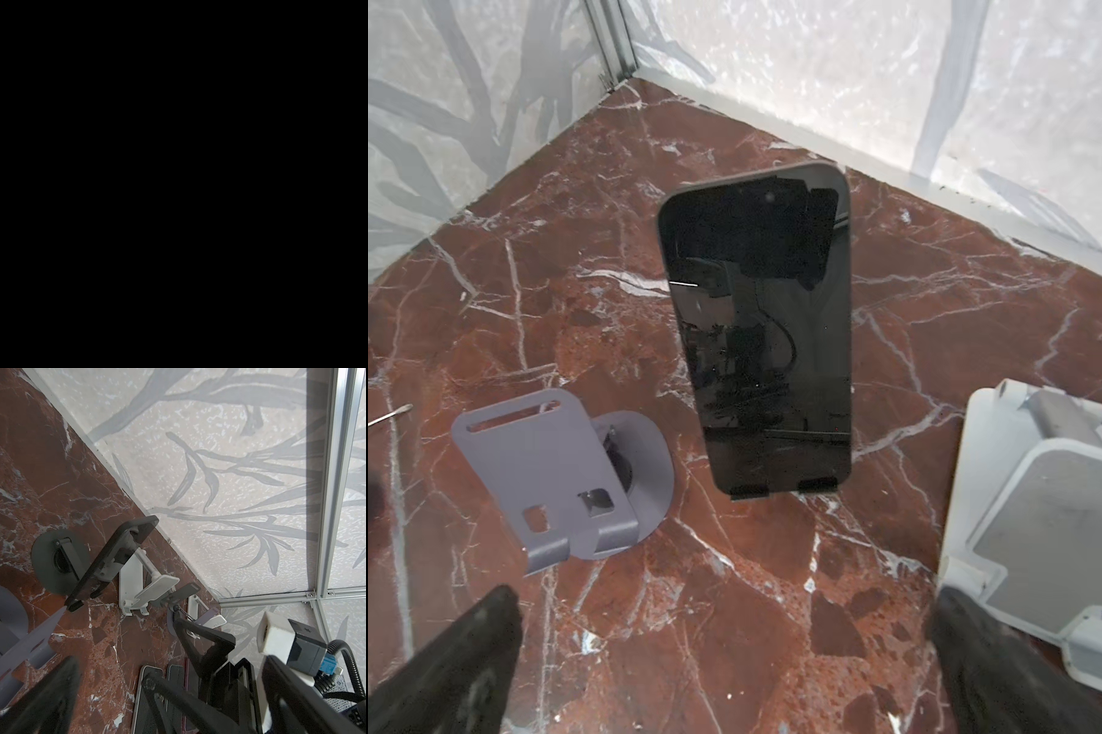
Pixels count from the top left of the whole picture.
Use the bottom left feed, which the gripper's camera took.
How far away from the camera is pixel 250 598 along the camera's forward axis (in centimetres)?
92.4

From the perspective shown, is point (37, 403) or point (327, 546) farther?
point (327, 546)

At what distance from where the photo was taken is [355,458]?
0.405 metres

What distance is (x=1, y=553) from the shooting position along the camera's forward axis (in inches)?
8.32

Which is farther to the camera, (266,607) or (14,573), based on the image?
(266,607)

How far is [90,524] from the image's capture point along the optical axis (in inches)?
13.03

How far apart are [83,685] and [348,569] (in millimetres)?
807

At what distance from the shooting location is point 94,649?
0.975 ft

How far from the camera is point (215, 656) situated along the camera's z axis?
262 mm

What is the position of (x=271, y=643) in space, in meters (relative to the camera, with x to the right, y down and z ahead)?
(0.074, 0.073, 0.178)

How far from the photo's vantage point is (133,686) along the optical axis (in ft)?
1.172

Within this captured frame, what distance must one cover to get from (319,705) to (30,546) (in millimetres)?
291

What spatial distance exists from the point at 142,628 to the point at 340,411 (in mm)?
463

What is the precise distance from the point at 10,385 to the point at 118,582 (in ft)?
0.972

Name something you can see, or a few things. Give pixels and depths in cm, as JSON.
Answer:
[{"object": "dark phone stand", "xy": [52, 563], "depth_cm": 26.0}]

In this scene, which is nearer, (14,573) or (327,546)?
(14,573)

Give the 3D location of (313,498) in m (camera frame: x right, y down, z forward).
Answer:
(0.295, -0.111, 0.484)

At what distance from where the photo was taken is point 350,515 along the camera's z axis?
0.518 metres
